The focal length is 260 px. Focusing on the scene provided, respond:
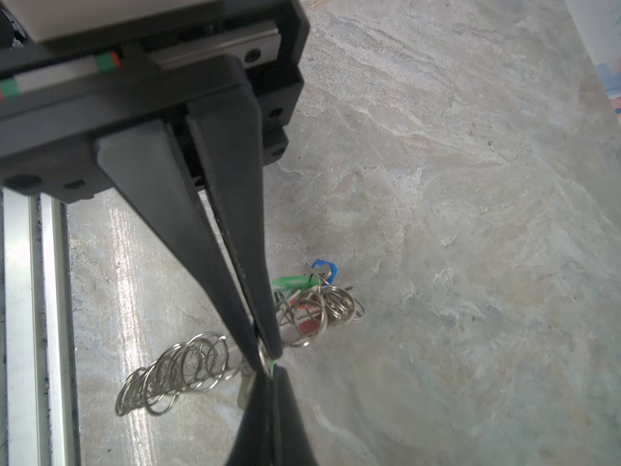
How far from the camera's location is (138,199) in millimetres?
64

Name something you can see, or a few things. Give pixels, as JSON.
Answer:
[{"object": "keyring", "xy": [176, 371]}, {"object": "keys", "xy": [291, 282]}]

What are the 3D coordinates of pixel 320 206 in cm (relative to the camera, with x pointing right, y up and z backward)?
(0.7, 2.6, -28.0)

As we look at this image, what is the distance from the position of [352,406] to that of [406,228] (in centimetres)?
17.5

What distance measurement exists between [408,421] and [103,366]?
27.8cm

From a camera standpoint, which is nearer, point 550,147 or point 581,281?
point 581,281

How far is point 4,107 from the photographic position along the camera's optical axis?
5.3cm

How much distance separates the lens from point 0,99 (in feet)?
0.174

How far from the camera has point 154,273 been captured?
220 mm

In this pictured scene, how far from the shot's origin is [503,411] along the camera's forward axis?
295mm

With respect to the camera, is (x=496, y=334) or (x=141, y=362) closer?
(x=141, y=362)

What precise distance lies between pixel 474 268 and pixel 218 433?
0.303 metres

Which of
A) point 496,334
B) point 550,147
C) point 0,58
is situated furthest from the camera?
point 550,147

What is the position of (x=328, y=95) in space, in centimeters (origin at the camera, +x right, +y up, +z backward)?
(1.8, 14.9, -31.1)

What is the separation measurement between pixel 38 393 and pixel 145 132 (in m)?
0.257

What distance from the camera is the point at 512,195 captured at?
14.02 inches

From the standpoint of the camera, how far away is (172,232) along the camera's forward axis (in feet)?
0.225

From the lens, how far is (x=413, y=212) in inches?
12.27
